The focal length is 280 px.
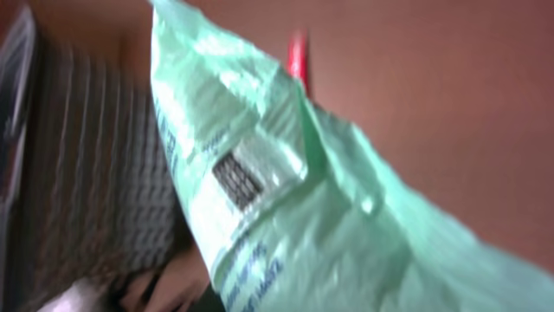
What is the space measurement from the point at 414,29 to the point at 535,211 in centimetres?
22.0

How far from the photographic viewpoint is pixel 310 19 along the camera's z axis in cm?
41.4

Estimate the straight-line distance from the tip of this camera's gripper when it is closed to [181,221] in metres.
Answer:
0.475

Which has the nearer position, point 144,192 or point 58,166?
point 58,166

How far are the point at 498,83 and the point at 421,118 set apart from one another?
7.3cm

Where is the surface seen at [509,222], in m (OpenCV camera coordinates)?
(0.216, 0.062, 0.255)

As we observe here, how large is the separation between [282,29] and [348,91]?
164 millimetres

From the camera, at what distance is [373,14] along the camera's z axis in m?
0.354

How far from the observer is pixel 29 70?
0.382 m

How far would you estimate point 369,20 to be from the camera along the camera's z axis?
14.07 inches

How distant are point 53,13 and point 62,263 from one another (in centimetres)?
64.5

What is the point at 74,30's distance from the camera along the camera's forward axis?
72.6 centimetres

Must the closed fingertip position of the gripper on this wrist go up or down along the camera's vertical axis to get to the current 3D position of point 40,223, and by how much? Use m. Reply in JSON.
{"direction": "down", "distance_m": 0.052}

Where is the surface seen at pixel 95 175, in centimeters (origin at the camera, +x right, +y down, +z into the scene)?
(-26.8, 3.1, 41.8)

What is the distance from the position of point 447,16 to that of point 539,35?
0.273ft

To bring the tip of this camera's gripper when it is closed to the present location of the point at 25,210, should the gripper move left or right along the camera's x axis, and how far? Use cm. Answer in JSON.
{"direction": "left", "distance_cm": 30.8}

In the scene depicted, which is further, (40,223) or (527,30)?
(40,223)

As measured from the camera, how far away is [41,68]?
0.395 m

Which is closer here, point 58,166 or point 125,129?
point 58,166

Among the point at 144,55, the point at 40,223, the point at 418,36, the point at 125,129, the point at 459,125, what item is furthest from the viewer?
the point at 144,55

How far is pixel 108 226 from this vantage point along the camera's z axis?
42.6 cm

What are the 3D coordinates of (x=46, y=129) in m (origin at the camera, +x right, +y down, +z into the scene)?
(-0.313, -0.035, 0.381)

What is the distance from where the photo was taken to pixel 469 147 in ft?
0.917

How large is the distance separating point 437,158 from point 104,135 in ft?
1.524

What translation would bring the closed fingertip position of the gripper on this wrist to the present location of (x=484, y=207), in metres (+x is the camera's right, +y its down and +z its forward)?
(0.202, 0.016, 0.173)

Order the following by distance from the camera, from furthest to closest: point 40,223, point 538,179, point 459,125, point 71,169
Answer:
point 71,169, point 40,223, point 459,125, point 538,179

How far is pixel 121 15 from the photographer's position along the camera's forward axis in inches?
31.34
